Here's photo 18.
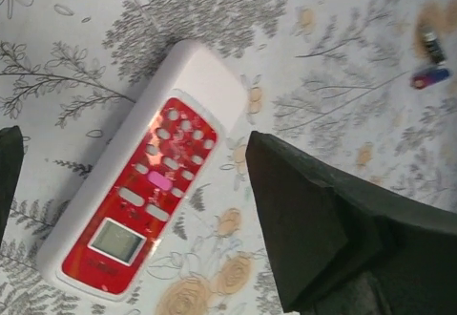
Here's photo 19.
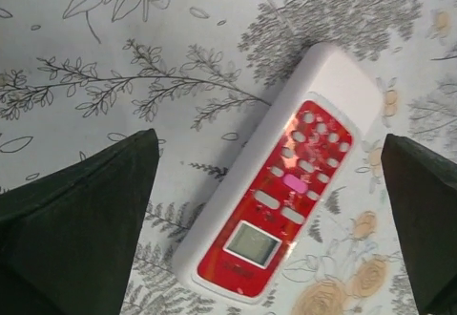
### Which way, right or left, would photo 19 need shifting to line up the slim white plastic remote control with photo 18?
left

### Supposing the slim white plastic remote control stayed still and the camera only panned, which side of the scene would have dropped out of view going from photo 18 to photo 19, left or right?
right

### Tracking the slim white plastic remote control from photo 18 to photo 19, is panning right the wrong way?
no

